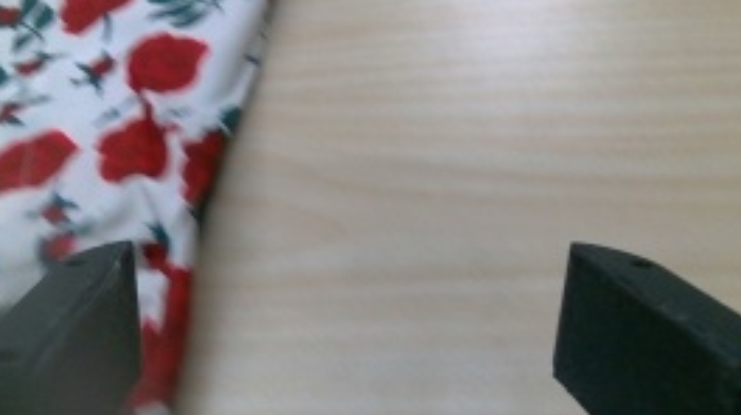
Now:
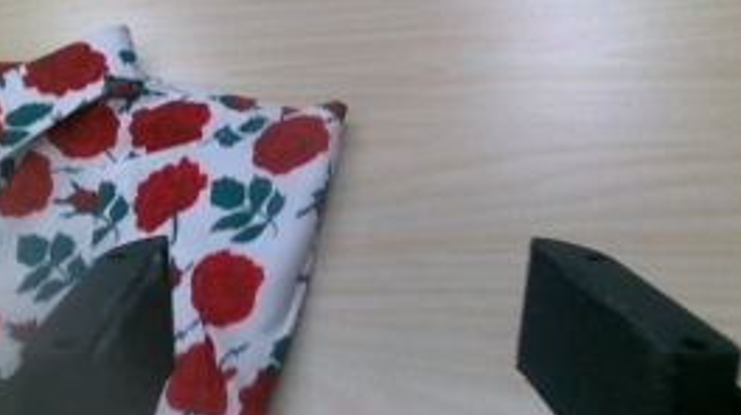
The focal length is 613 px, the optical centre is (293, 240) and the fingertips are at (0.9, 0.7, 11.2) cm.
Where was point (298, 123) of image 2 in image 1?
out of view
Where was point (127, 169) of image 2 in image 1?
out of view
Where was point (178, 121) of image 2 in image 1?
out of view
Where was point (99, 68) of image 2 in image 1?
out of view
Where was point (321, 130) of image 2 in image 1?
out of view
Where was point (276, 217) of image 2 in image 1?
[221, 0]
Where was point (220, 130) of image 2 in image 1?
out of view
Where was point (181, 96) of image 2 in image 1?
out of view
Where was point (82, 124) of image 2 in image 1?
out of view
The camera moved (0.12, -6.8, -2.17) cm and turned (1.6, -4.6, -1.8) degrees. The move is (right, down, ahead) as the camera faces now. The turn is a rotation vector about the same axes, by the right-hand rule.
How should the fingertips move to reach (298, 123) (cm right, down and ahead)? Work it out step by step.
Same point in image 1: out of view, so can't triangulate
Depth by eye ≈ 26.0 cm
Right of the camera = (x - centre x) · depth / focal length = (298 - 293) · 26.0 / 613 = 0.2 cm
Down from the camera = (y - centre y) · depth / focal length = (123 - 240) · 26.0 / 613 = -5.0 cm
Offset = (right, down, depth) - fingertips = (0.2, -5.0, 26.0) - (0.9, 0.7, 11.2) = (-0.7, -5.7, 14.8) cm
Between the fingers? no
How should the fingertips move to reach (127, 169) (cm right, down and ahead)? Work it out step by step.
Same point in image 1: out of view, so can't triangulate
Depth by eye ≈ 27.5 cm
Right of the camera = (x - centre x) · depth / focal length = (127 - 293) · 27.5 / 613 = -7.4 cm
Down from the camera = (y - centre y) · depth / focal length = (169 - 240) · 27.5 / 613 = -3.2 cm
Offset = (right, down, depth) - fingertips = (-7.4, -3.2, 27.5) - (0.9, 0.7, 11.2) = (-8.3, -3.9, 16.3) cm
Between the fingers? no
